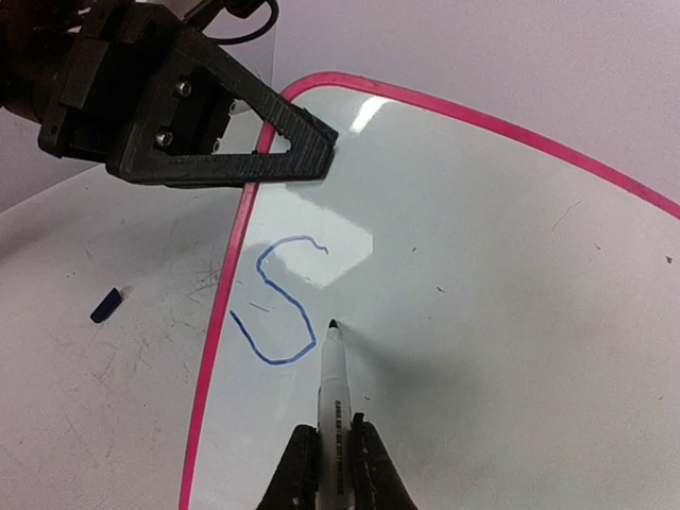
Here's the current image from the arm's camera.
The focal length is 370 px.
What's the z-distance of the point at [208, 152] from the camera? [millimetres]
161 millimetres
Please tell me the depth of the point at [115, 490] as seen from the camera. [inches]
8.1 inches
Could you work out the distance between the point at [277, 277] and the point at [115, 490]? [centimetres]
23.1 centimetres
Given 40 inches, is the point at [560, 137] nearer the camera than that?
yes
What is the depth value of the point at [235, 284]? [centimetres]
15.0 centimetres
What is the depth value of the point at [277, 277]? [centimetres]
14.6 centimetres
